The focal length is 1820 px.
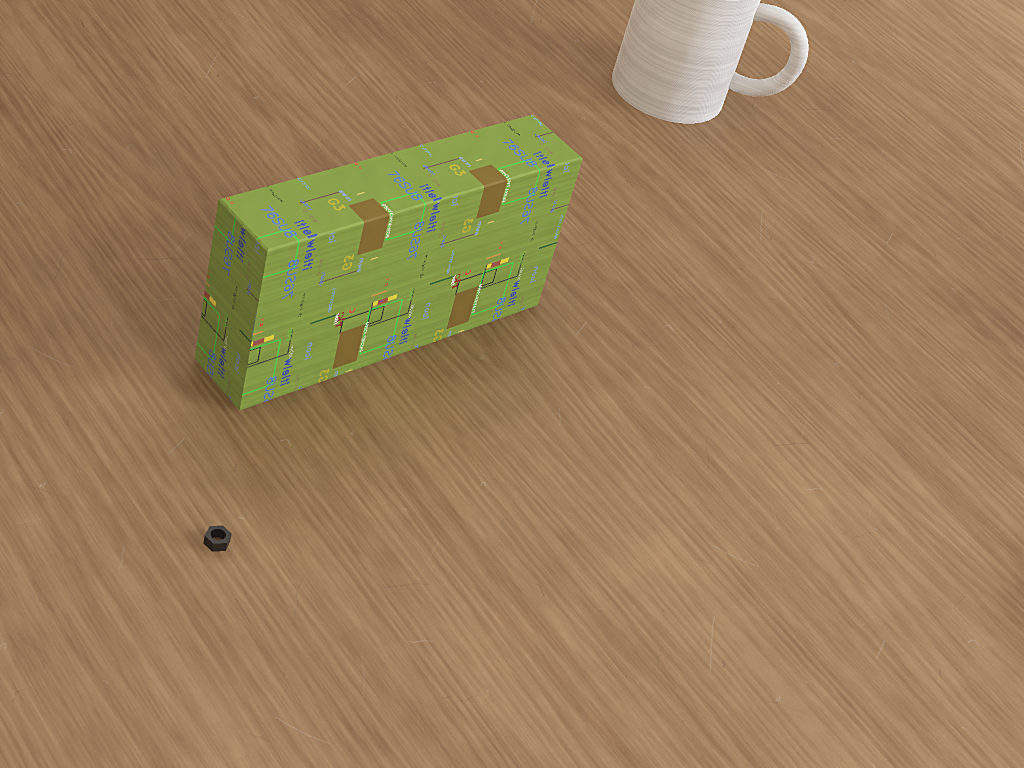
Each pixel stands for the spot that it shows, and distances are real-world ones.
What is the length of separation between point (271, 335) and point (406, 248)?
7.2 cm

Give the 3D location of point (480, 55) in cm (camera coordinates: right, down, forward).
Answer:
(-1.8, -19.2, 106.6)

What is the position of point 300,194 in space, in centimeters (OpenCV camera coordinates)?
(-9.0, -8.0, 77.4)

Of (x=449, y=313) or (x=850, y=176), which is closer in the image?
(x=449, y=313)

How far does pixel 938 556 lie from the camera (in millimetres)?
834

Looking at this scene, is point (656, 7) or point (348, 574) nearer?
point (348, 574)

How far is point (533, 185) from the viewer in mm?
833

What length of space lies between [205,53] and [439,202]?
268 mm

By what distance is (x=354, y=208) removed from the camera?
0.78 m

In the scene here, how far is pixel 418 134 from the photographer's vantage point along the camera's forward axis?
991 mm

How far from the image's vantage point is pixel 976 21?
1.24 metres

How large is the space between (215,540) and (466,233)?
187 millimetres

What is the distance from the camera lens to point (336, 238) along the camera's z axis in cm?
76.5

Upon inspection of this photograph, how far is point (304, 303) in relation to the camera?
0.78 m

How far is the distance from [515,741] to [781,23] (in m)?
0.50

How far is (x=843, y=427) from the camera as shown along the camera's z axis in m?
0.89

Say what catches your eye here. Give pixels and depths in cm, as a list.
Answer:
- nut (219, 534): 74.2 cm
- mug (697, 56): 103.0 cm

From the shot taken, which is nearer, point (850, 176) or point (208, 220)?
point (208, 220)
